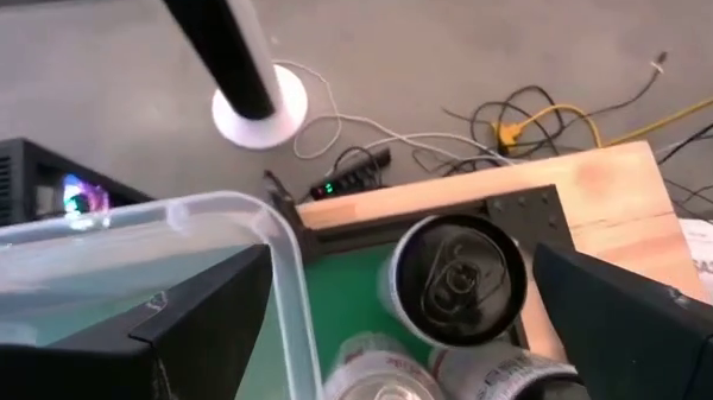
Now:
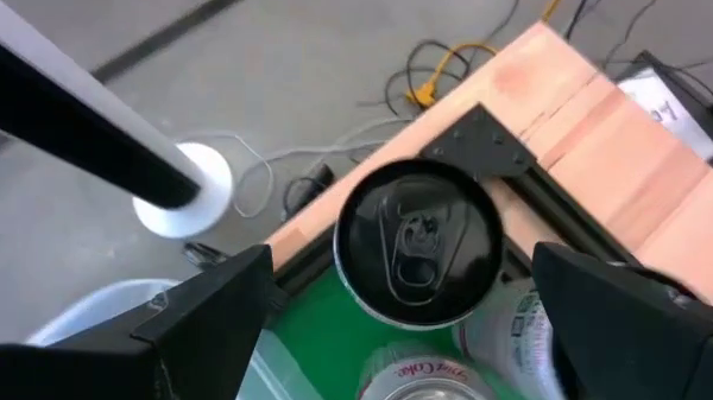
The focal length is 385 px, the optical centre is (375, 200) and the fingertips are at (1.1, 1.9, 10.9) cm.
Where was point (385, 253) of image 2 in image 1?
[431, 274]
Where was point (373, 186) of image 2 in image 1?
[445, 223]
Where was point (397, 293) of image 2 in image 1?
[424, 306]
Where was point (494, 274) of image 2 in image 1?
[500, 331]
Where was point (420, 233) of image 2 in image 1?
[462, 274]
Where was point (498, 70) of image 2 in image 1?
[584, 164]
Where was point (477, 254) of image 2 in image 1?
[495, 310]
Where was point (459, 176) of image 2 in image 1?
[509, 246]
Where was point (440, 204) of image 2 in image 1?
[486, 261]
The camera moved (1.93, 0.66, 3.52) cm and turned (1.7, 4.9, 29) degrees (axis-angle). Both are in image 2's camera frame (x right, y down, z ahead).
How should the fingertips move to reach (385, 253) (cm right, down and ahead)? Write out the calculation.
Same point in image 1: (431, 274)
Lens distortion: small
With the camera's turn undone = (431, 274) rotated by (-1.7, -4.9, -29) degrees = (431, 256)
Shift in x = 431 − 385 = 46 px
Pixels from centre = 431 − 375 = 56 px
Depth = (focal length × move right − pixels from centre × move ahead) / shift = (385 × 1.93 − 56 × 3.52) / 46 = (743.05 − 197.12) / 46 = 545.93 / 46 = 11.9 cm
Right of the camera = (x − centre x) × depth / focal length = (385 − 375) × 11.9 / 385 = 0.3 cm
Down from the camera = (y − centre y) × depth / focal length = (253 − 200) × 11.9 / 385 = 1.6 cm
From the fingertips = (right, down, depth) − fingertips = (0.3, 1.6, 11.9) − (1.1, 1.9, 10.9) = (-0.8, -0.3, 1.0) cm
Between the fingers? maybe
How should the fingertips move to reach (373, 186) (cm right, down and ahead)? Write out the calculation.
Same point in image 1: (445, 223)
Lens distortion: small
With the camera's turn undone = (445, 223) rotated by (-1.7, -4.9, -29) degrees = (418, 205)
Shift in x = 418 − 373 = 45 px
Pixels from centre = 418 − 375 = 43 px
Depth = (focal length × move right − pixels from centre × move ahead) / shift = (385 × 1.93 − 43 × 3.52) / 45 = (743.05 − 151.36) / 45 = 591.69 / 45 = 13.1 cm
Right of the camera = (x − centre x) × depth / focal length = (373 − 375) × 13.1 / 385 = -0.1 cm
Down from the camera = (y − centre y) × depth / focal length = (186 − 200) × 13.1 / 385 = -0.5 cm
From the fingertips = (right, down, depth) − fingertips = (-0.1, -0.5, 13.1) − (1.1, 1.9, 10.9) = (-1.2, -2.4, 2.2) cm
Between the fingers? no
